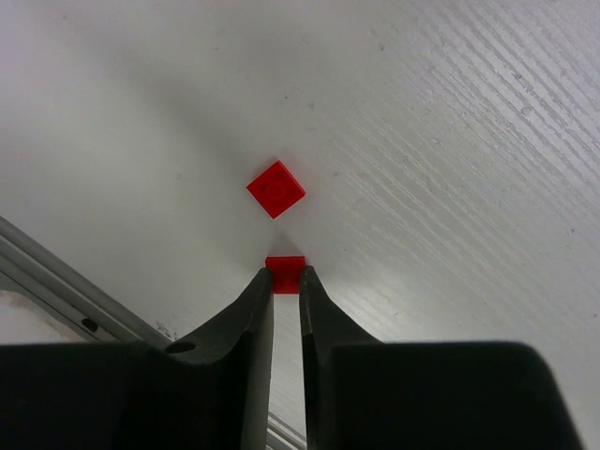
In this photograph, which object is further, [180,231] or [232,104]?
[180,231]

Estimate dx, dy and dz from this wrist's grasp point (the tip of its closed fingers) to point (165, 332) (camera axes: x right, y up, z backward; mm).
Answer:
(-59, -30, -24)

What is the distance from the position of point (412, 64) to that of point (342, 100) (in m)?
0.024

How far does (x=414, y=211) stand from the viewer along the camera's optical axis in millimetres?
135

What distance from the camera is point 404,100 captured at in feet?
0.400

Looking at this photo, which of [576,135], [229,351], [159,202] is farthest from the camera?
[159,202]

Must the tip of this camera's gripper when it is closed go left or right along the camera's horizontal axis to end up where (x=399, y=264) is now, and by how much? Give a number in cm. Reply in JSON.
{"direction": "right", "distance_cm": 4.3}

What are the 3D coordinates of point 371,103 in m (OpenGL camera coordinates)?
(0.023, 0.041, -0.123)

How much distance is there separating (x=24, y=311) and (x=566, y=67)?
24.2 cm

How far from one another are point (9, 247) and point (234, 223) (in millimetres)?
110

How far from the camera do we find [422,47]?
0.115 meters

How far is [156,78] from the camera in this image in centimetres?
13.0

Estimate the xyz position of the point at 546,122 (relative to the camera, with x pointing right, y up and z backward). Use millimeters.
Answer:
(79, 34, -118)

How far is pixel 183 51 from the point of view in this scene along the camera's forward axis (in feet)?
0.412

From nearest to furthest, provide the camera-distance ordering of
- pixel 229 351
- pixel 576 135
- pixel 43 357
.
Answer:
pixel 43 357 → pixel 229 351 → pixel 576 135

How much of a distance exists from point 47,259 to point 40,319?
0.111 feet

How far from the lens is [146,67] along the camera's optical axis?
5.10 inches

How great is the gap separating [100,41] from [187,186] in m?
0.058

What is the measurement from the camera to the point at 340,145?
0.130 meters

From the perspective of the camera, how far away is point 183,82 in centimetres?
13.0

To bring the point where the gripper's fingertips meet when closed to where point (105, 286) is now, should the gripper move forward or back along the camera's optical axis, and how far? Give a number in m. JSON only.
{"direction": "forward", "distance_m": 0.019}

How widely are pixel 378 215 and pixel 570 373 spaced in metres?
0.106

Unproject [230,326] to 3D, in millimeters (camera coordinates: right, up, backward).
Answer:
(-17, -23, -87)

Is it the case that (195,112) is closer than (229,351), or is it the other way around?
(229,351)

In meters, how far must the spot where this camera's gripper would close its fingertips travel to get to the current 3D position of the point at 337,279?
0.020

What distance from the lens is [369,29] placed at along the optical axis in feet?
0.379

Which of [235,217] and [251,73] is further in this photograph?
[235,217]
